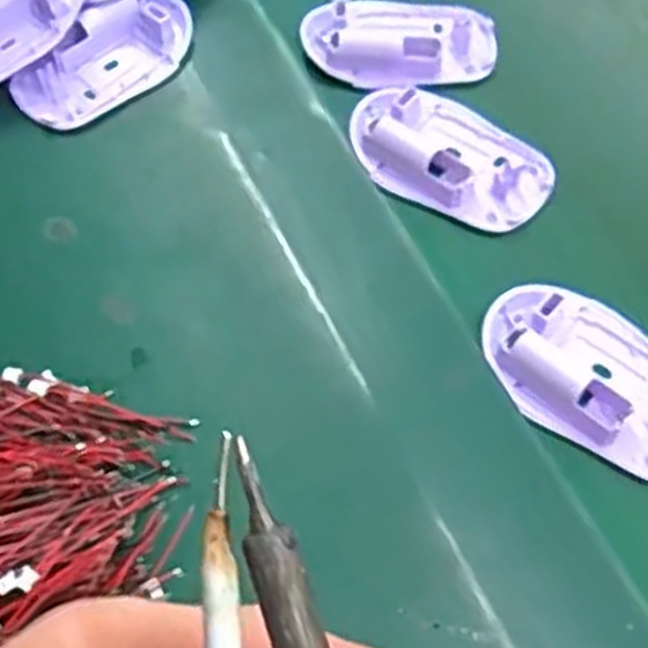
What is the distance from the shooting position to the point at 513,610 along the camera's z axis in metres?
0.342

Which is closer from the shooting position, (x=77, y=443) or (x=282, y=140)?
(x=77, y=443)

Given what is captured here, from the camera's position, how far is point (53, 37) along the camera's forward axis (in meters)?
0.468

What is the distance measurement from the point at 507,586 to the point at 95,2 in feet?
1.099

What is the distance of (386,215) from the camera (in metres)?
0.435

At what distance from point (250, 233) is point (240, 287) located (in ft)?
0.093

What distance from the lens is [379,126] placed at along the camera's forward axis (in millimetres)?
453

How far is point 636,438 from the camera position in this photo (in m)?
0.384

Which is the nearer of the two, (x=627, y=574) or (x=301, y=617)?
(x=301, y=617)

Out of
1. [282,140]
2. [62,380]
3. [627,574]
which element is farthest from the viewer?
[282,140]

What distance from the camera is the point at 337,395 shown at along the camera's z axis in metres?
0.387

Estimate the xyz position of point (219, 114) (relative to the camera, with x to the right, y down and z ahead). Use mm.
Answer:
(-50, -101, 470)

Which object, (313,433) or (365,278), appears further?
(365,278)

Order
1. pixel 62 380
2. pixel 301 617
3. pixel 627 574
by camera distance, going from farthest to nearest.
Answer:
pixel 62 380, pixel 627 574, pixel 301 617

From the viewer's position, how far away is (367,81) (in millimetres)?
492

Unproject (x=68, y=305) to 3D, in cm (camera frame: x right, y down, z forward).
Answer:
(-10.9, -0.8, 40.9)

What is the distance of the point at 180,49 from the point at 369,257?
0.155m

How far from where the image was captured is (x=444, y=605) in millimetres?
341

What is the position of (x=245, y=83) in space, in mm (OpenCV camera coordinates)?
(-39, -119, 483)

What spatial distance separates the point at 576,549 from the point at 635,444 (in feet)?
0.176

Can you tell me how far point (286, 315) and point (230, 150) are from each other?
0.094 metres

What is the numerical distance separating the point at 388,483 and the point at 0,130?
0.256 meters

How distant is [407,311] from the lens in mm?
410
